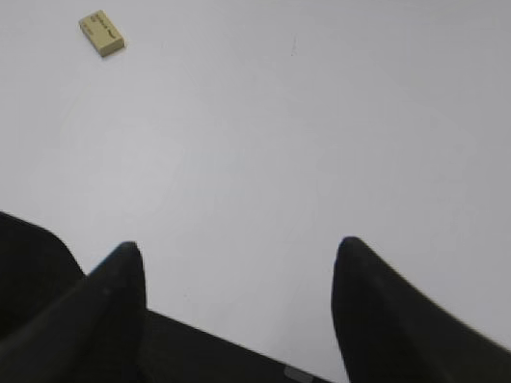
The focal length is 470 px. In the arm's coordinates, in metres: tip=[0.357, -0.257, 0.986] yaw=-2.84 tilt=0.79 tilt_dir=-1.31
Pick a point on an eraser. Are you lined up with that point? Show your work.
Eraser: at (97, 26)
Going straight down, the gripper lands at: (226, 325)
Offset right in the picture ≈ -0.098 m
Offset up in the picture ≈ 0.221 m
Picture right, in the arm's axes = (cos(yaw), sin(yaw)) = (cos(-2.84), sin(-2.84)) = (-0.955, -0.297)
Picture up, in the arm's axes = (-sin(yaw), cos(yaw)) = (0.297, -0.955)
Move = offset right * picture right + offset up * picture up = -0.098 * (-0.955, -0.297) + 0.221 * (0.297, -0.955) = (0.159, -0.182) m
New position = tip + move = (0.357, -0.257) + (0.159, -0.182) = (0.516, -0.439) m
Length of the move = sqrt(0.159^2 + (-0.182)^2) = 0.242 m
Lined up (within 0.02 m)? 0.242 >= 0.02, so no
